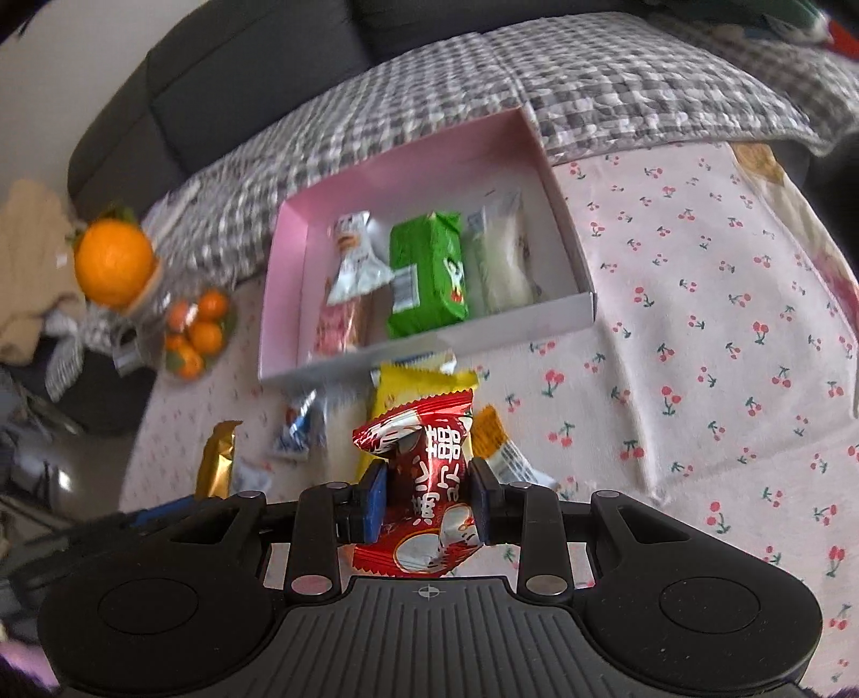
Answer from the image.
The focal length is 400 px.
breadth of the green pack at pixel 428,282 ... 4.9 cm
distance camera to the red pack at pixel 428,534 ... 11.8 cm
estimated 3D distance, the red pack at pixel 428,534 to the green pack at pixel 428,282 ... 18.0 cm
